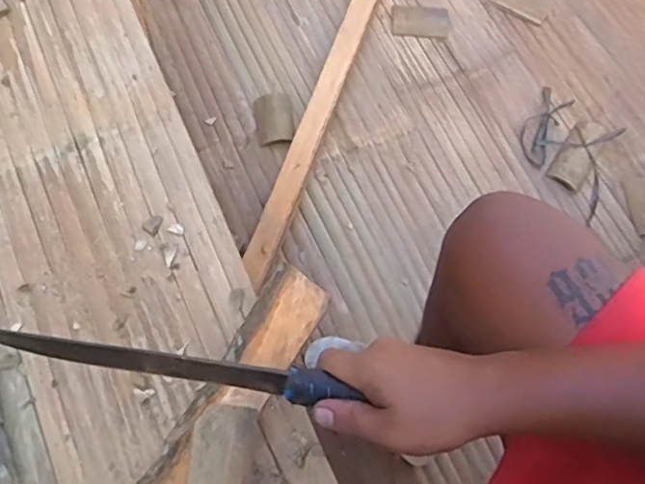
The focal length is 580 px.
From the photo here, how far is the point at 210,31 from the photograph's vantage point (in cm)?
119.3

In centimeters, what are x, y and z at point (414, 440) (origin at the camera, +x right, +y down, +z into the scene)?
(5.7, 12.6, 38.8)

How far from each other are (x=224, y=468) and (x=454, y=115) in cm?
91.3

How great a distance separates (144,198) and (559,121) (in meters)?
0.893

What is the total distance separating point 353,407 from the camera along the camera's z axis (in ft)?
1.351

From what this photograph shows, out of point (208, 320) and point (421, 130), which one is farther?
point (421, 130)

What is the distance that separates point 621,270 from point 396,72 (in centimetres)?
80.2

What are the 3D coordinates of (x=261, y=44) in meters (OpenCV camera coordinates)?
(-0.129, -0.414, 1.189)

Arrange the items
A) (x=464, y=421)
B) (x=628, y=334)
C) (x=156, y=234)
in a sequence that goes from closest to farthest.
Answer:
(x=464, y=421) → (x=628, y=334) → (x=156, y=234)

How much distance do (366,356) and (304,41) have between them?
0.924m

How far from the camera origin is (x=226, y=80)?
1.158 m

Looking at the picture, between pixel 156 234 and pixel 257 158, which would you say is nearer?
pixel 156 234

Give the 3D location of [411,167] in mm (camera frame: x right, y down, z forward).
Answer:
(167, -145, 1120)

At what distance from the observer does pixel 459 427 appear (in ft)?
1.272

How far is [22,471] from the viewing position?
493 mm

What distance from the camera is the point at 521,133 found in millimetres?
1149

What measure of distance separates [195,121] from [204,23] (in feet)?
0.790

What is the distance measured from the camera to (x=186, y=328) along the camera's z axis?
0.545m

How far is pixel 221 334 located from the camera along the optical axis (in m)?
0.545

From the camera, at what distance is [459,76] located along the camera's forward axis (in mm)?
1181

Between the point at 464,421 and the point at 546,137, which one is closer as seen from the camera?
the point at 464,421

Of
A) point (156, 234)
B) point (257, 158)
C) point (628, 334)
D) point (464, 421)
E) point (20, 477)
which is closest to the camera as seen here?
point (464, 421)

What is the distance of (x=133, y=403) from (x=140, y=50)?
0.376m
